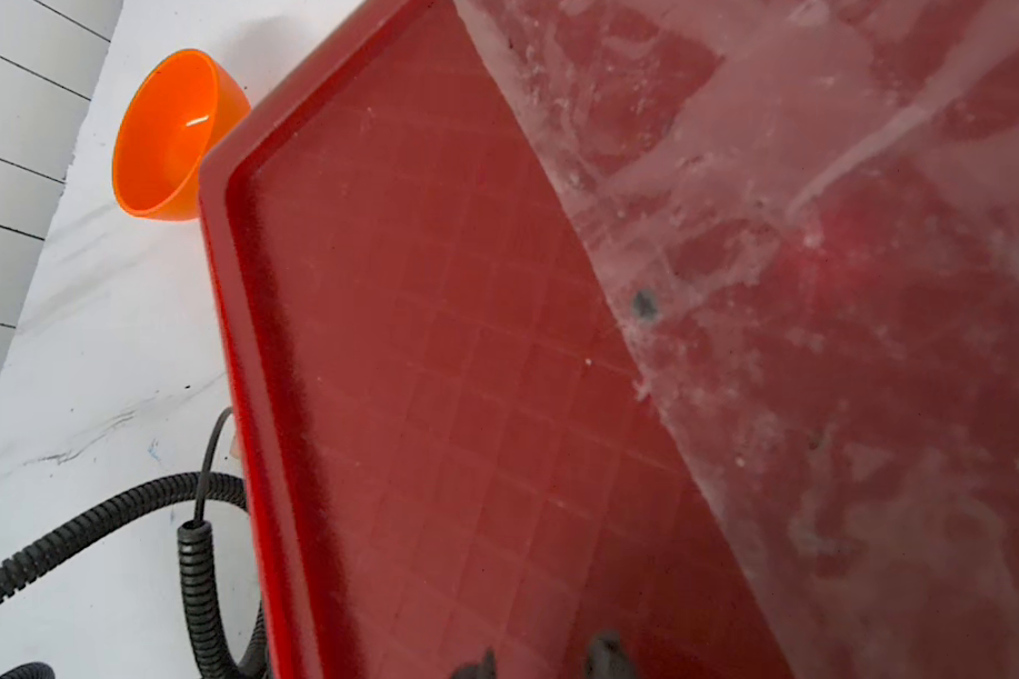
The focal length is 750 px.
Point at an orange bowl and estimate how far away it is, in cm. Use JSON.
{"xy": [185, 106], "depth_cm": 53.0}
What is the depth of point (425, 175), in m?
0.147
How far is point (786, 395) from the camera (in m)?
0.102
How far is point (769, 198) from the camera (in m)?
0.108
